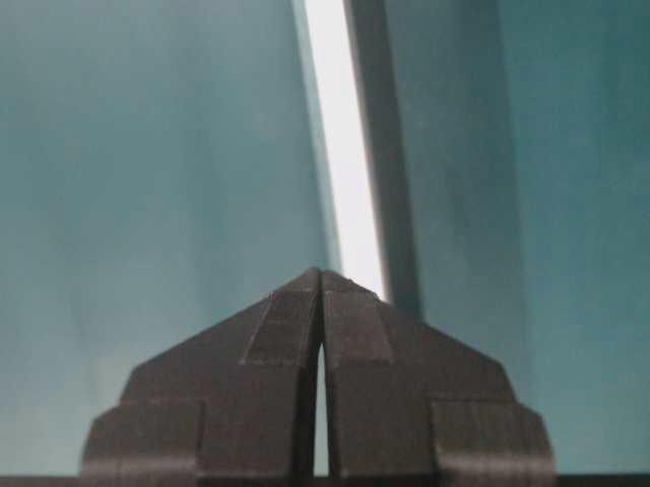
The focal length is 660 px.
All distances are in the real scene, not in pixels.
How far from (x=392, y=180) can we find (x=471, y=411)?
25.1cm

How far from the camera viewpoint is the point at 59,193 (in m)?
0.345

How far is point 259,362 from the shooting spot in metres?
0.092

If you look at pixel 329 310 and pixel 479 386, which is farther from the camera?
pixel 329 310

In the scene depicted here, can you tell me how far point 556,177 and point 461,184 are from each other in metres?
0.044

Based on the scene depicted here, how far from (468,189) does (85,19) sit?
20.9 centimetres

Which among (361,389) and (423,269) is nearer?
(361,389)

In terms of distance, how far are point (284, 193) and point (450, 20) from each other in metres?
0.114

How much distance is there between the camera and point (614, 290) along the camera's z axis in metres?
0.313

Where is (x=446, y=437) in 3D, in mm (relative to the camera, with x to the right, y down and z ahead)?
(15, 22, 77)

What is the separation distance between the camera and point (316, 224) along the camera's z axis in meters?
0.334

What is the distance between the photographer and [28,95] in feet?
1.115

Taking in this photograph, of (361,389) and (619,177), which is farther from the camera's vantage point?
(619,177)

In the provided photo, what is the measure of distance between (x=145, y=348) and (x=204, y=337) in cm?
26.5

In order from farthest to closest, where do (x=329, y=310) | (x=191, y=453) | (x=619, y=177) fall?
1. (x=619, y=177)
2. (x=329, y=310)
3. (x=191, y=453)

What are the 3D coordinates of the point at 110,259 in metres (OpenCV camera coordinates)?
(-0.111, 0.003, 0.347)

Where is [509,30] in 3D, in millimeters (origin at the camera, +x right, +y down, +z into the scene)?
(86, -102, 303)

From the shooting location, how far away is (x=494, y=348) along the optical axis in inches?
12.78

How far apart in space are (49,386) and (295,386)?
308mm

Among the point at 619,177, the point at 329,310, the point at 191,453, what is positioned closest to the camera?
the point at 191,453

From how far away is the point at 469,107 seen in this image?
1.023ft

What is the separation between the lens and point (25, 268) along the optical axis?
1.157 ft

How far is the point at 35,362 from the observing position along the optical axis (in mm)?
360
